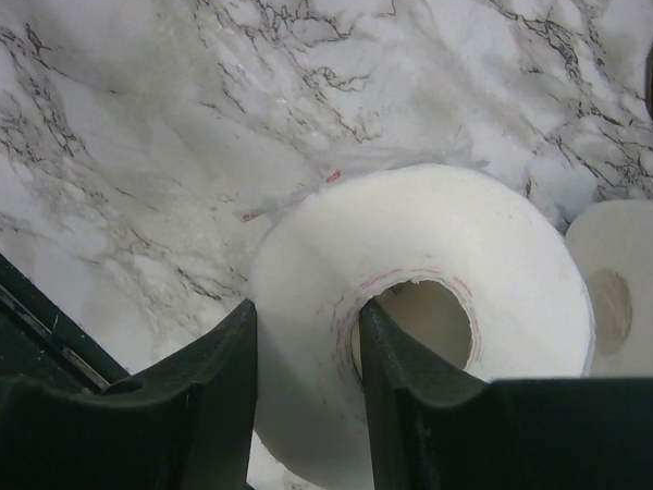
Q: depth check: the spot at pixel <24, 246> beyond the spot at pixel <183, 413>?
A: Yes
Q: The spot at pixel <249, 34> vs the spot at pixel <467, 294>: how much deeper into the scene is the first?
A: 3.9 inches
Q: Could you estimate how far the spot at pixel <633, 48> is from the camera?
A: 9.1 inches
